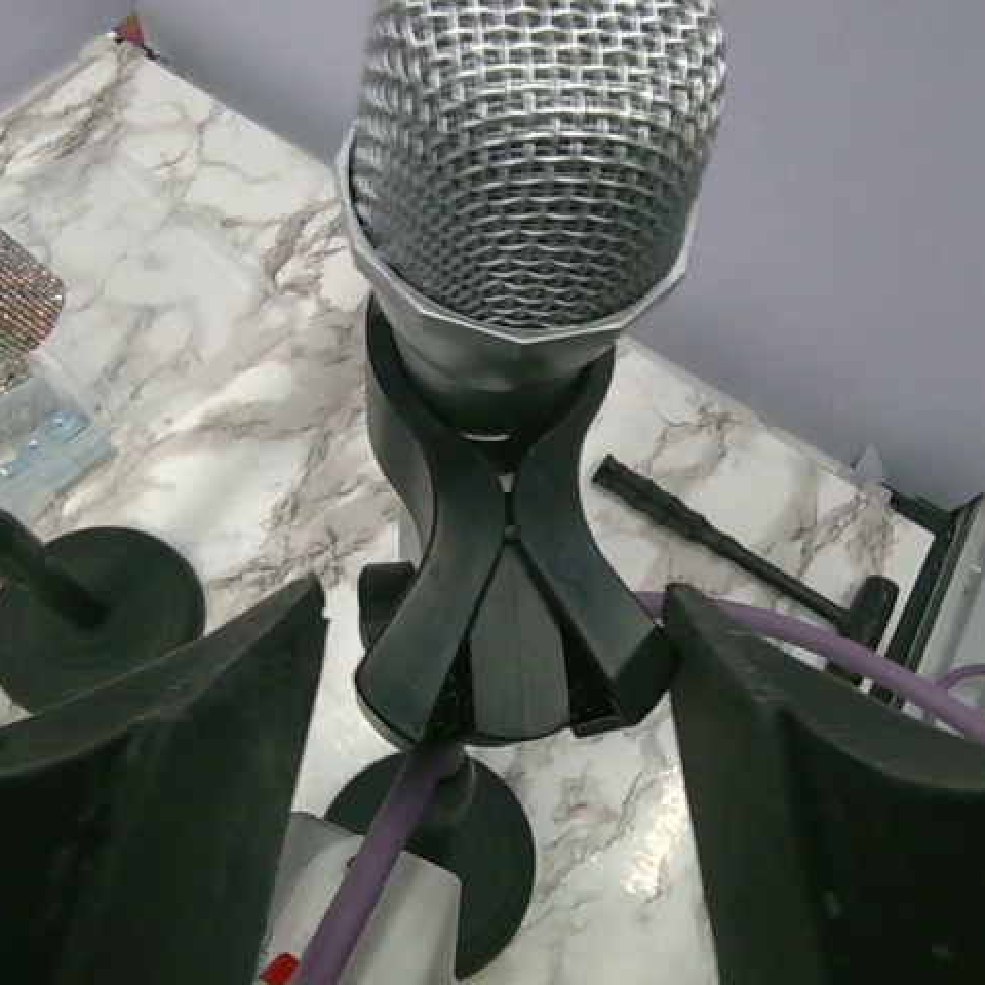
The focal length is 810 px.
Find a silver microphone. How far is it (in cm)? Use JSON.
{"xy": [524, 159], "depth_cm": 8.5}
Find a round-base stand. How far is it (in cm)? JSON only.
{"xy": [44, 661], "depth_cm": 41.7}
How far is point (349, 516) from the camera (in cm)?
48.9
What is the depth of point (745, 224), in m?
0.483
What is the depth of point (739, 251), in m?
0.501
